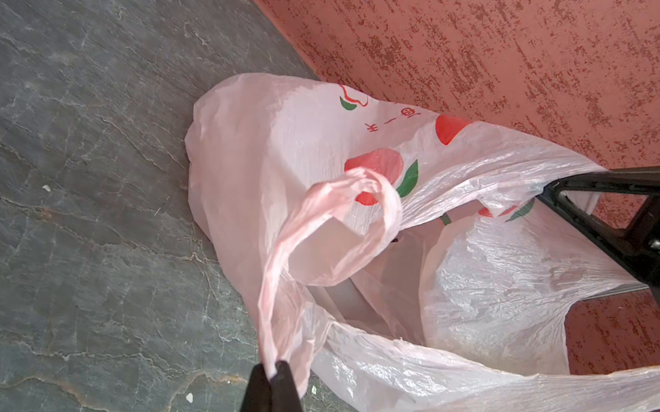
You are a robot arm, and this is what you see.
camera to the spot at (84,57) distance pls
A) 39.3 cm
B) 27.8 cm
B

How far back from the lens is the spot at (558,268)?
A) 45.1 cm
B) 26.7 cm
B

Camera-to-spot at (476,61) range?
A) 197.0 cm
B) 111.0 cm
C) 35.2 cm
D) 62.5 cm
D

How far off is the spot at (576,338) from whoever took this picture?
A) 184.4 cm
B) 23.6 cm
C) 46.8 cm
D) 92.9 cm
D

